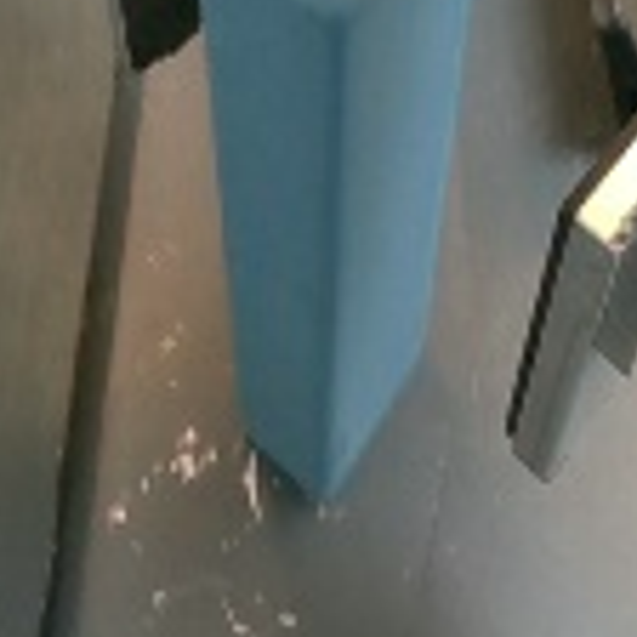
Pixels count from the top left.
[INFO] real distance point (213, 338) to point (241, 565) (inches): 2
[INFO] point (213, 338) vs point (139, 582) farther: point (213, 338)
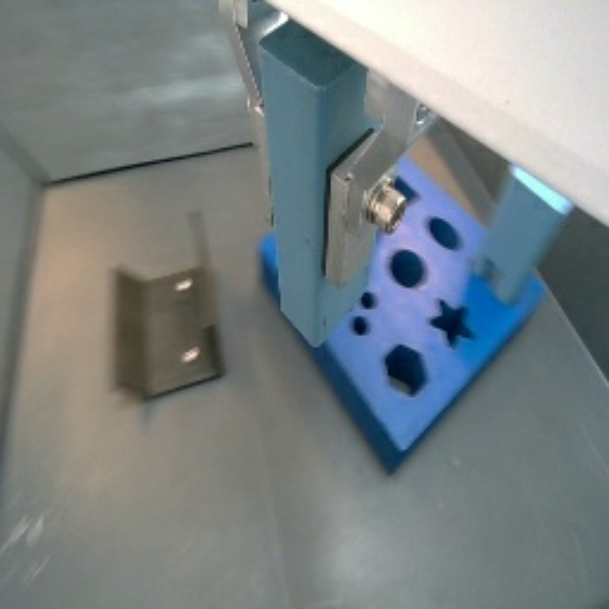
[INFO] real distance point (189, 308) to point (289, 538) (inches): 9
[INFO] point (122, 305) vs point (491, 543) farther: point (122, 305)
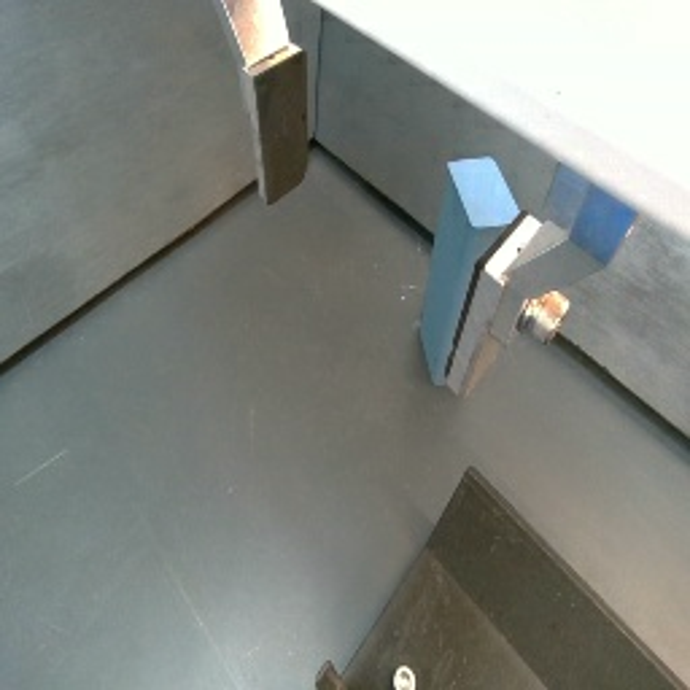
[INFO] real distance point (208, 354) to point (206, 607) (inches): 5
[INFO] point (319, 138) vs point (429, 599) farther: point (319, 138)
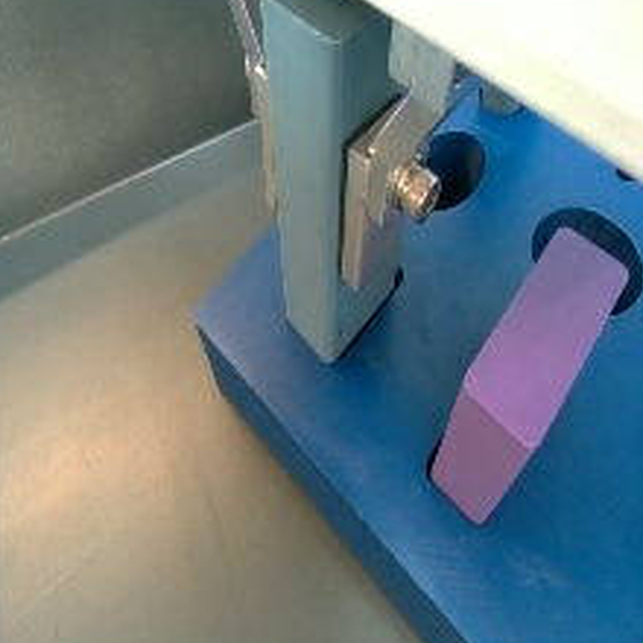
[INFO] real distance point (246, 261) to point (337, 626) (inches): 5
[INFO] point (451, 203) vs point (591, 577) farther: point (451, 203)
